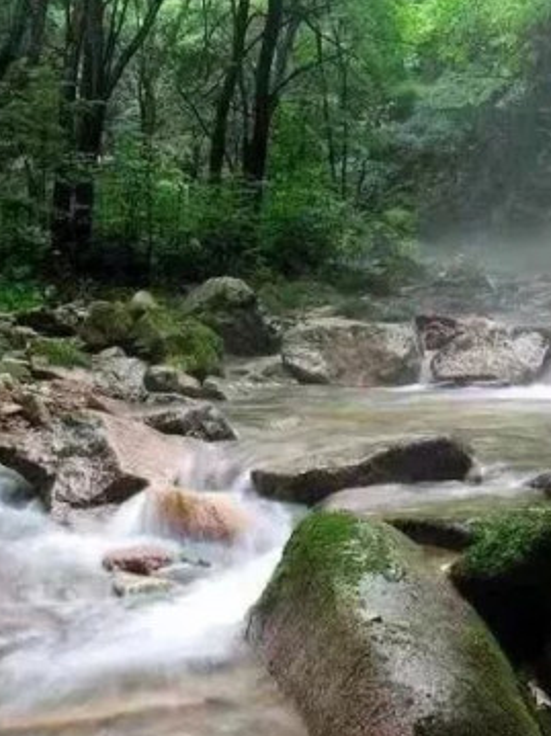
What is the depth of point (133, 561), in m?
5.71
